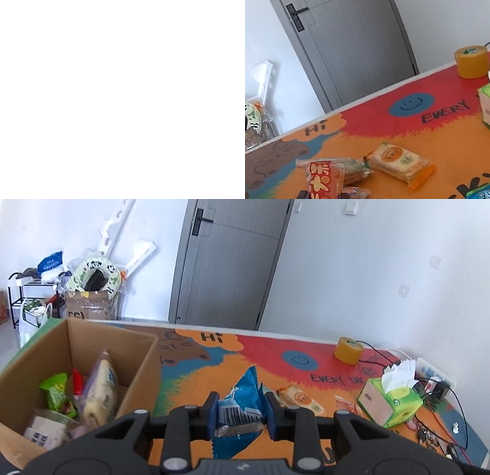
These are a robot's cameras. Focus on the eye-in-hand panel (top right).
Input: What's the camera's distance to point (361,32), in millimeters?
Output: Somewhere near 1898 mm.
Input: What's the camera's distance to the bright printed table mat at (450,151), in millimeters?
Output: The camera is 331 mm from the bright printed table mat at (450,151).
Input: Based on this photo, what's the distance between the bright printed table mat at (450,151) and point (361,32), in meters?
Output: Best guess: 1.677 m.
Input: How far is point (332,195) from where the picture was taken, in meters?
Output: I'd say 0.122 m.
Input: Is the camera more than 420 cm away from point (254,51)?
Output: no
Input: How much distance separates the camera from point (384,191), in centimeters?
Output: Roughly 30.2 cm from the viewpoint.
